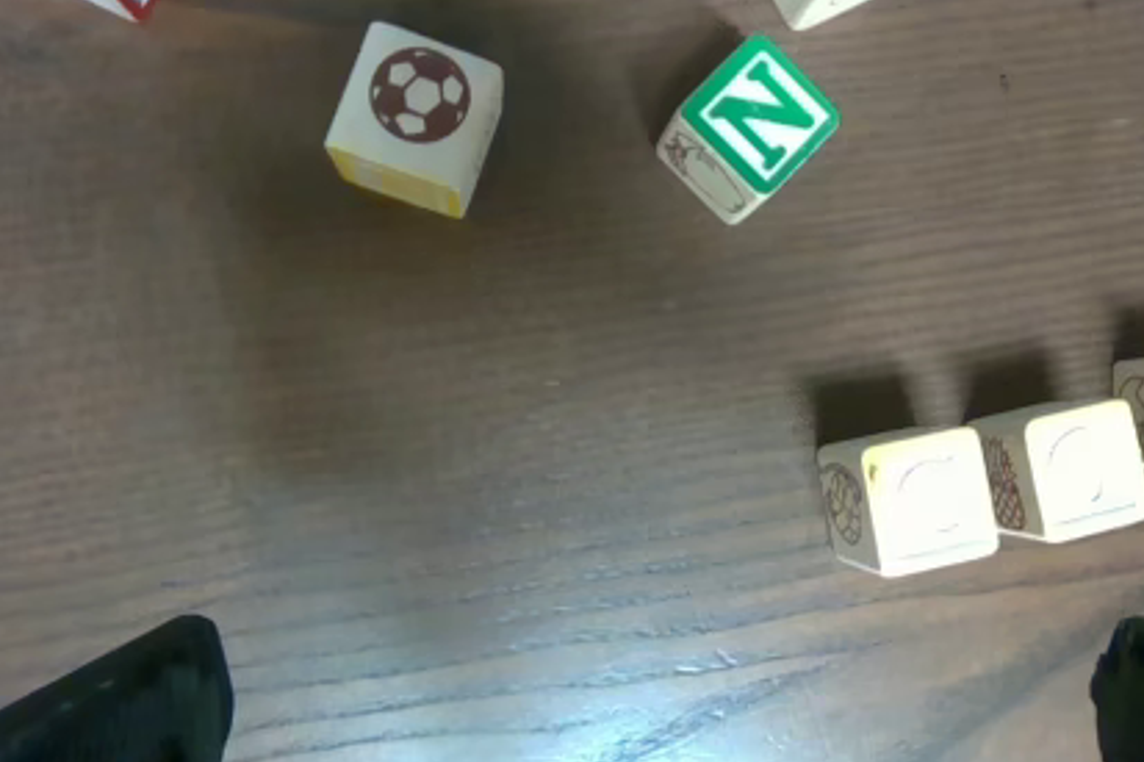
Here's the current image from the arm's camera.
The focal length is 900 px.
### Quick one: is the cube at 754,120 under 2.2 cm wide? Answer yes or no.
no

